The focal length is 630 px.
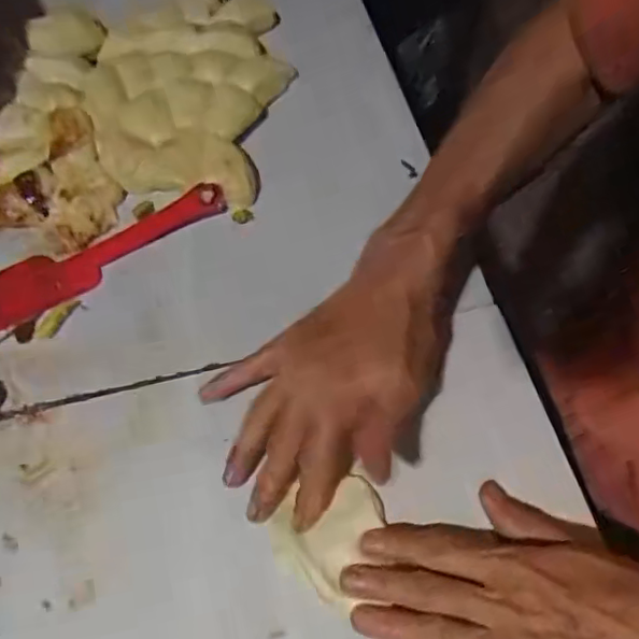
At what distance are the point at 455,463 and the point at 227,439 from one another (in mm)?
165

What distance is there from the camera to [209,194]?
48.7cm

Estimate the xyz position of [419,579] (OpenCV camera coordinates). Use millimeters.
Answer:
(53, 140, 329)

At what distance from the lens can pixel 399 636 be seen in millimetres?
317

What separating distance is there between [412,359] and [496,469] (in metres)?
0.147

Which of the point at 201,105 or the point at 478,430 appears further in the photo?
the point at 201,105

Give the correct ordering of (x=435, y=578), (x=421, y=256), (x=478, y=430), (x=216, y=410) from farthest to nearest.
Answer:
(x=478, y=430) > (x=216, y=410) > (x=421, y=256) > (x=435, y=578)

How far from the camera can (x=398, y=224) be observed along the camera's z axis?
1.252 ft

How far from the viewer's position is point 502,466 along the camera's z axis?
17.23 inches

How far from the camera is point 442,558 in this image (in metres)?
0.327

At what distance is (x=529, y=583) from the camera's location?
30.1cm

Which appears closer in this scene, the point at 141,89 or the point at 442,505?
the point at 442,505

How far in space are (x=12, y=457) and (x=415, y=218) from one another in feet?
0.965

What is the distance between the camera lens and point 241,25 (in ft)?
1.943

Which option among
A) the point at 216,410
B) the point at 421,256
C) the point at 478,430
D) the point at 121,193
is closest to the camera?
the point at 421,256

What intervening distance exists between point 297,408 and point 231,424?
6.6 centimetres

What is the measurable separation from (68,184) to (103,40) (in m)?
0.164

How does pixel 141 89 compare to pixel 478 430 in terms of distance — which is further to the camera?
pixel 141 89

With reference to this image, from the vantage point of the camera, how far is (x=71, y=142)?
1.626ft

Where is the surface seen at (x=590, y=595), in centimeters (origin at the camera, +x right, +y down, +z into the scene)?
(12.7, 13.0, 29.0)

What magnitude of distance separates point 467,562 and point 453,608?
0.024m

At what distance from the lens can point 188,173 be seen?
0.498 m

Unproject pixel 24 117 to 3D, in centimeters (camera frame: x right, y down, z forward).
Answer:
(-23.8, -16.2, 51.0)
